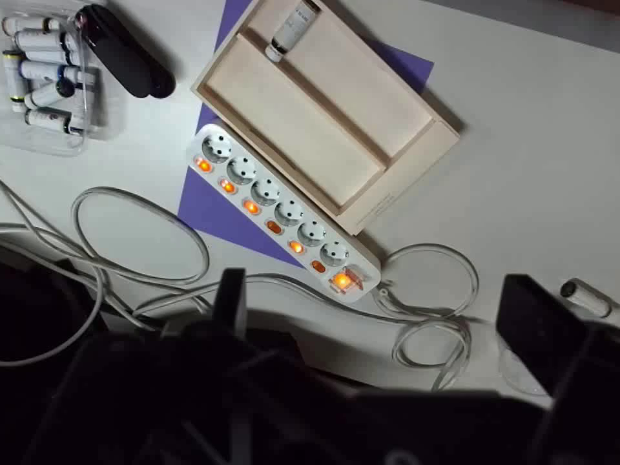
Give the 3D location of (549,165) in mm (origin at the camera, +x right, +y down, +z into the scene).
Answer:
(294, -83, 599)

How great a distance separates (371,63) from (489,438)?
535 mm

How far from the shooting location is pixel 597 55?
540 millimetres

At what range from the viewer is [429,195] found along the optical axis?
0.636 meters

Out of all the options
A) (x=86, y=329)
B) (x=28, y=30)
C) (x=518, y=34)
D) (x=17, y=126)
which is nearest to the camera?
(x=518, y=34)

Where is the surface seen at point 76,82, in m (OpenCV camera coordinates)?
(-0.308, -0.198, 0.612)

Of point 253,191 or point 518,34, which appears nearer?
point 518,34

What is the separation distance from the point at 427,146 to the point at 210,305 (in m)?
0.416

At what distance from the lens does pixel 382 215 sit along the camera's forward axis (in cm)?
65.6

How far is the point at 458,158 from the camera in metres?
0.609

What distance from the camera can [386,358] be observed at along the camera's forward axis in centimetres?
76.3

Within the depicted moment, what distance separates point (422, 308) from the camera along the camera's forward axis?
2.340 feet

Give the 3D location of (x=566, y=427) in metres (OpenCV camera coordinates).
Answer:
(0.041, 0.032, 0.079)

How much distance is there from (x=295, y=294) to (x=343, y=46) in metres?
0.363

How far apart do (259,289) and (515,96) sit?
43.7cm

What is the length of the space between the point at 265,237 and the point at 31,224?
0.377 metres

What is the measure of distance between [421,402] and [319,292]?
24.85 inches

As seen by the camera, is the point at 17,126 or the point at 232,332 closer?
the point at 232,332

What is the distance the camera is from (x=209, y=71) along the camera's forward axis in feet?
1.912

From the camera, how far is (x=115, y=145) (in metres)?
0.663

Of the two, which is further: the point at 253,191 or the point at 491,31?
the point at 253,191

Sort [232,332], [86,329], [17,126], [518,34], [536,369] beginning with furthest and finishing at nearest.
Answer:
[86,329] > [17,126] > [518,34] > [536,369] > [232,332]

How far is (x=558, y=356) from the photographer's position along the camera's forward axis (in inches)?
5.21
